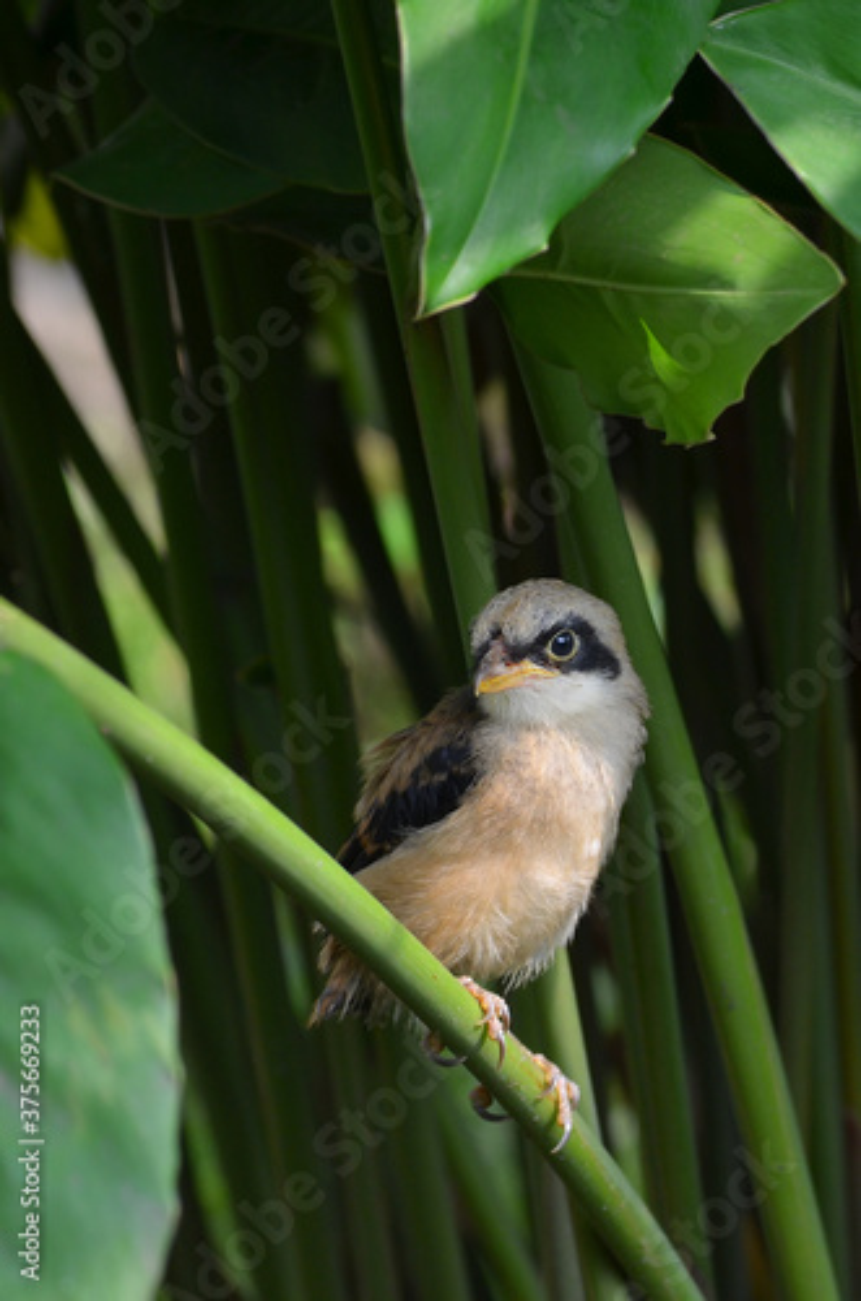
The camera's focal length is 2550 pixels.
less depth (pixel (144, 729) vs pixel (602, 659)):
pixel (144, 729)
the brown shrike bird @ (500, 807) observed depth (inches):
25.3
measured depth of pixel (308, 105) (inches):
24.3
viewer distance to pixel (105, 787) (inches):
16.5
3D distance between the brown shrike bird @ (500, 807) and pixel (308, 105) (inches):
7.1
